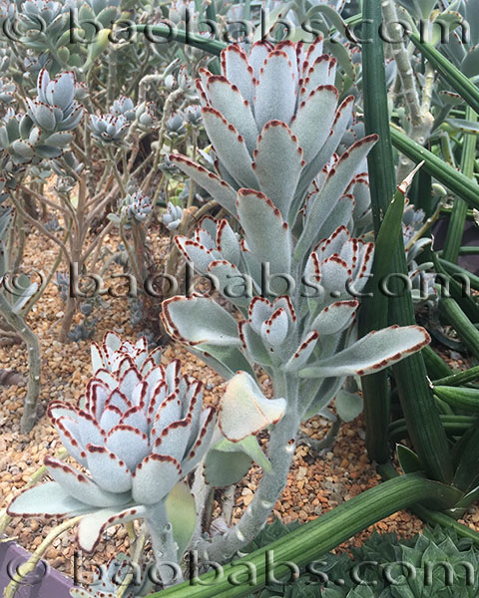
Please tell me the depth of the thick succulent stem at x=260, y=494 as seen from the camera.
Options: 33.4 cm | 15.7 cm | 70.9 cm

70.9 cm

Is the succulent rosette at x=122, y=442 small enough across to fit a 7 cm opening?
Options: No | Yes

No

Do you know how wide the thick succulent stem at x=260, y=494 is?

1.7 cm

